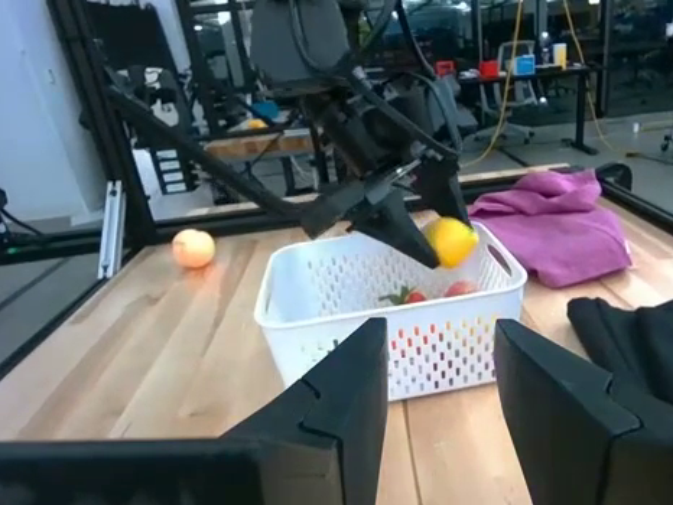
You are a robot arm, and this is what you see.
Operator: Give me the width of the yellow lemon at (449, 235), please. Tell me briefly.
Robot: About 4 cm across.
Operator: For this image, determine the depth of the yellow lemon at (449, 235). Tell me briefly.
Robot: The camera is 39 cm from the yellow lemon at (449, 235).
